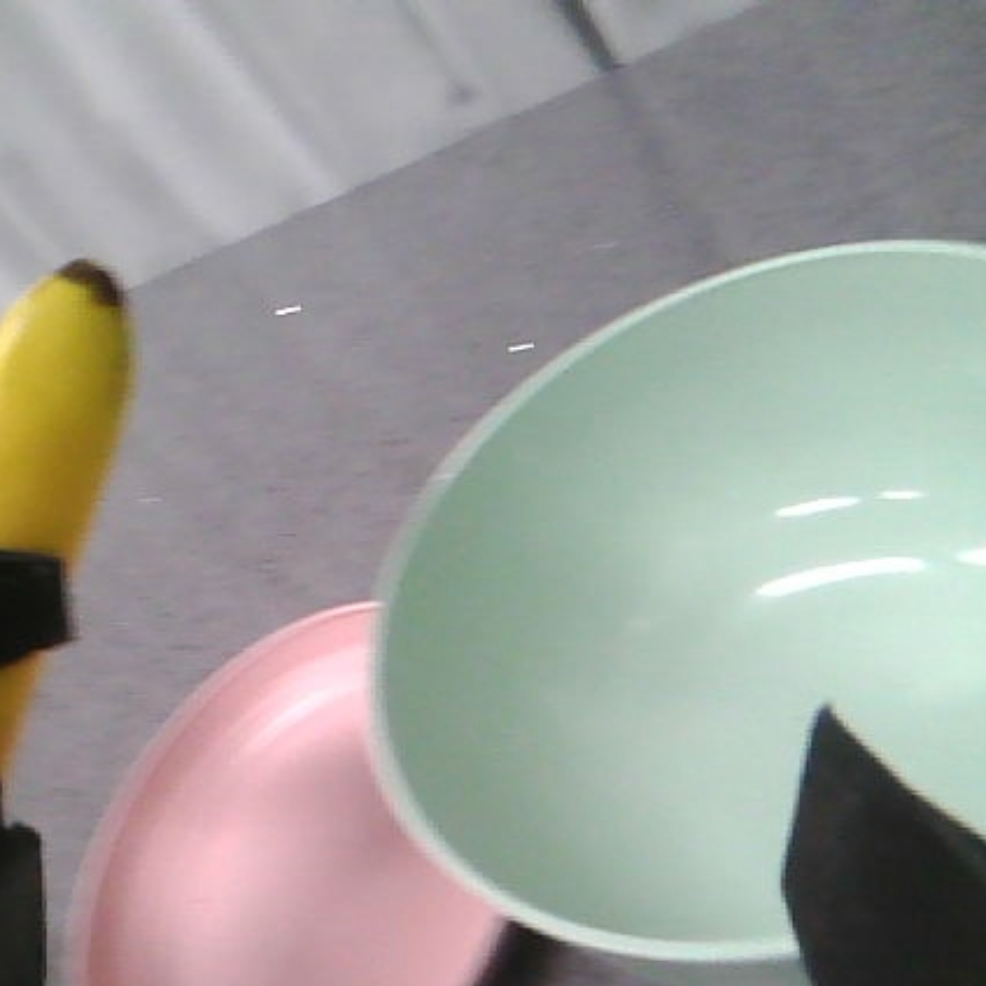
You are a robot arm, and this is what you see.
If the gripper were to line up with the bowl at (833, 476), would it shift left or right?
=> right
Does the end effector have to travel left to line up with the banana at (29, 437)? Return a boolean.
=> True
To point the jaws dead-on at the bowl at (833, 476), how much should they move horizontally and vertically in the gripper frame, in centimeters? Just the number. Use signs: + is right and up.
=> (13.0, -3.4)
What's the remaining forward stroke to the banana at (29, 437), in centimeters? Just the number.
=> 15.8
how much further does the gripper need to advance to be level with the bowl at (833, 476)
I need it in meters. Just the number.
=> 0.231
